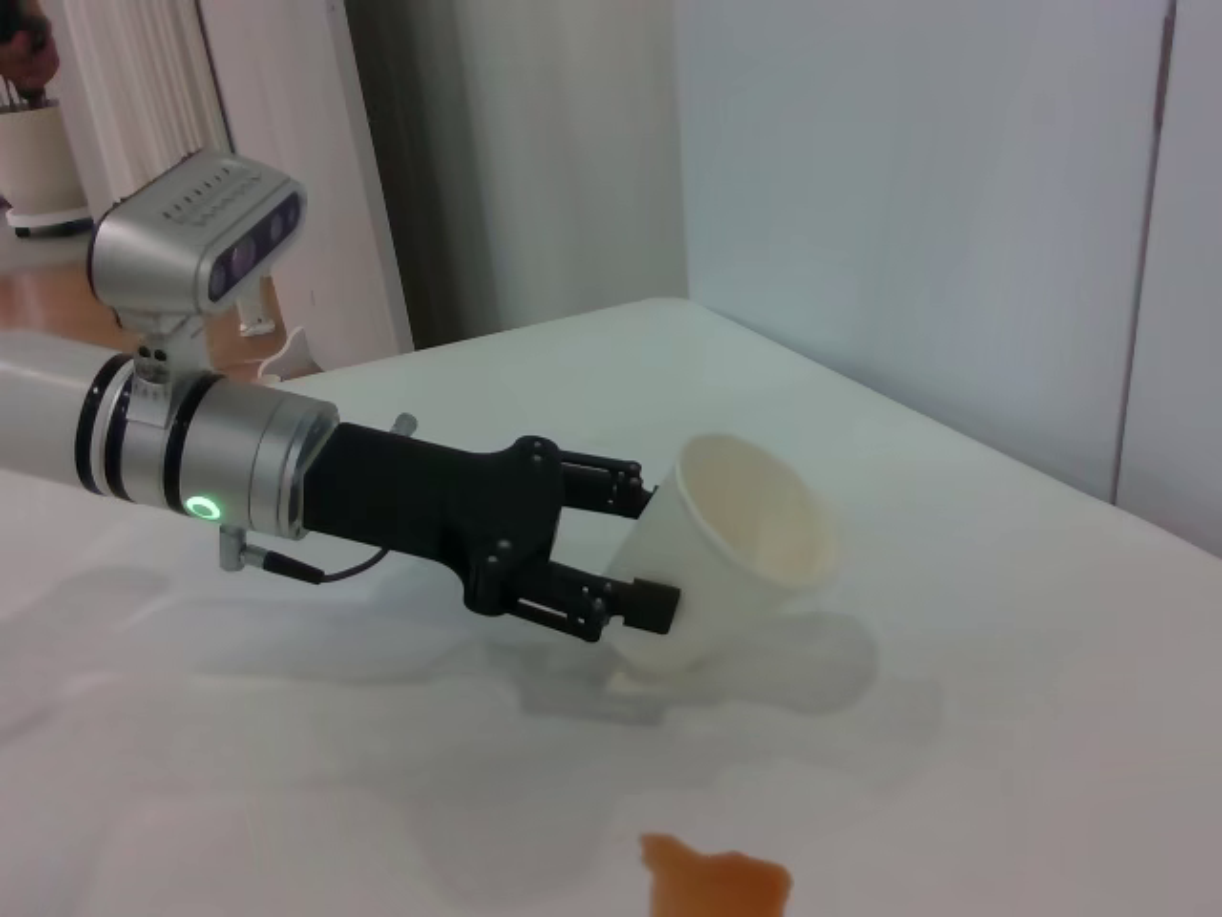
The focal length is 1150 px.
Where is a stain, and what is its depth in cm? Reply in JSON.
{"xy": [694, 883], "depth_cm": 38.2}
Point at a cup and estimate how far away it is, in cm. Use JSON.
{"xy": [757, 514], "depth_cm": 46.7}
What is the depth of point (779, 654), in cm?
49.5
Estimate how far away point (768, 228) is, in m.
0.829
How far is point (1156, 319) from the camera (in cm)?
55.2
